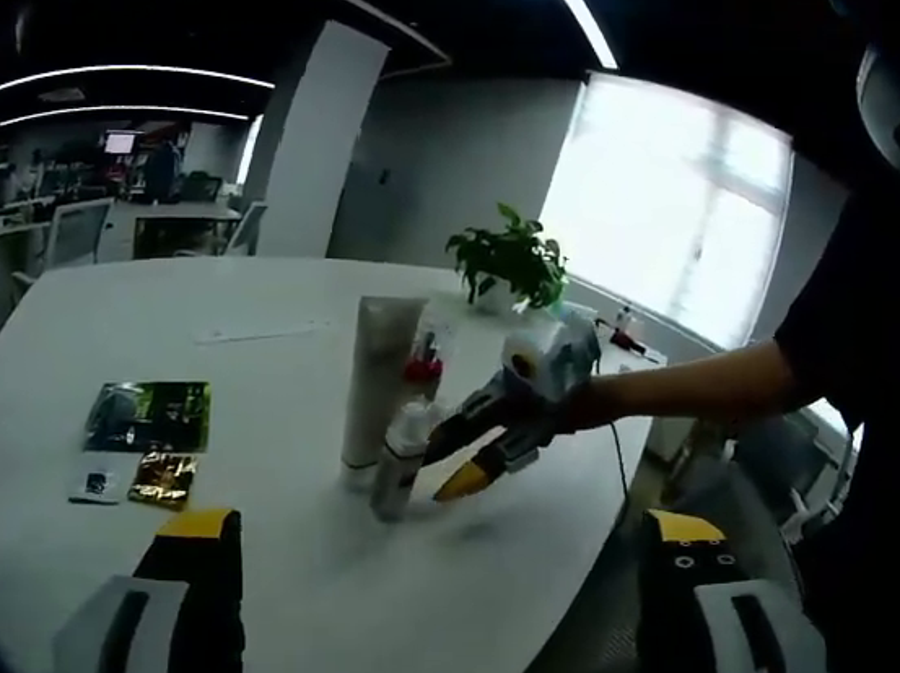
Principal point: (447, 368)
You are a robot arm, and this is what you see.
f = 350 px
What would the coordinates of the small bottle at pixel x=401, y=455 be in the camera's reference frame (x right, y down, z forward), in cm?
Answer:
(-3.2, 7.1, 25.5)
Hey, could you tell me where the potted plant sits relative to the gripper camera? Give me x, y, z in cm, with the axes defined as x right, y down, z forward.
Answer:
(20.4, -29.4, 100.7)
